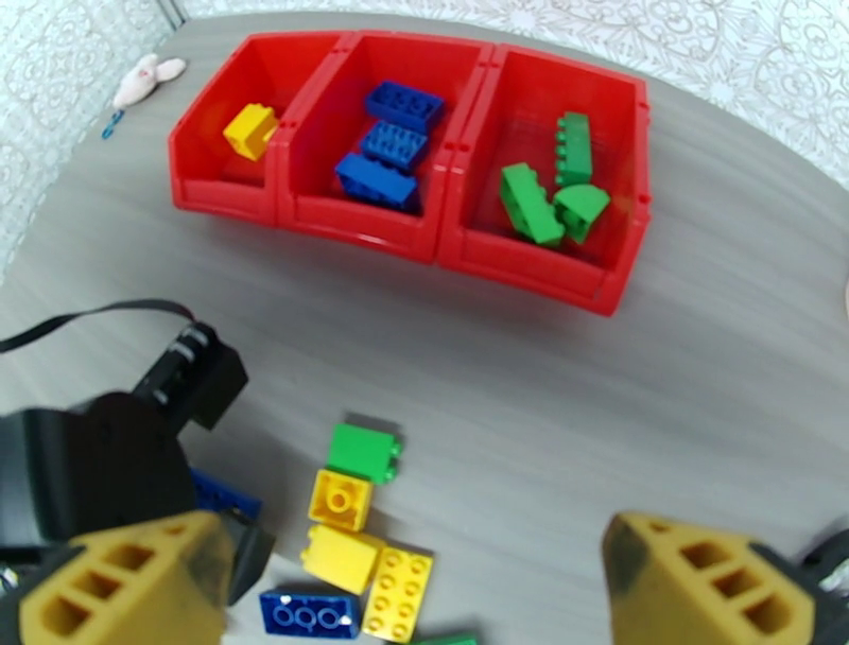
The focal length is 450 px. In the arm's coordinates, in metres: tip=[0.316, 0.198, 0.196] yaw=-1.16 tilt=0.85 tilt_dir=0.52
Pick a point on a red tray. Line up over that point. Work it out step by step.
Red tray: pixel (404, 236)
Spot straight below the gripper: (463, 507)
Gap right in the picture: about -0.030 m
Gap up in the picture: about 0.167 m
Picture right, in the arm's axes = (cos(yaw), sin(yaw)) = (cos(-1.16), sin(-1.16)) = (0.399, -0.917)
Picture up, in the arm's axes = (-sin(yaw), cos(yaw)) = (0.917, 0.399)
Move = gap right * picture right + gap up * picture up = -0.030 * (0.399, -0.917) + 0.167 * (0.917, 0.399) = (0.141, 0.094) m
Goal = tip + move = (0.316, 0.198) + (0.141, 0.094) = (0.457, 0.292) m
Distance to move = sqrt(0.141^2 + 0.094^2) = 0.169 m
Already lined up (within 0.02 m)? 0.169 >= 0.02, so no
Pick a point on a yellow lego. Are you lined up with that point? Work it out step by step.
Yellow lego: pixel (252, 131)
Spot straight below the gripper: (463, 507)
Gap right in the picture: about -0.168 m
Gap up in the picture: about 0.296 m
Picture right, in the arm's axes = (cos(yaw), sin(yaw)) = (cos(-1.16), sin(-1.16)) = (0.399, -0.917)
Picture up, in the arm's axes = (-sin(yaw), cos(yaw)) = (0.917, 0.399)
Move = gap right * picture right + gap up * picture up = -0.168 * (0.399, -0.917) + 0.296 * (0.917, 0.399) = (0.204, 0.272) m
Goal = tip + move = (0.316, 0.198) + (0.204, 0.272) = (0.520, 0.470) m
Distance to move = sqrt(0.204^2 + 0.272^2) = 0.340 m
Lined up (within 0.02 m)? 0.340 >= 0.02, so no
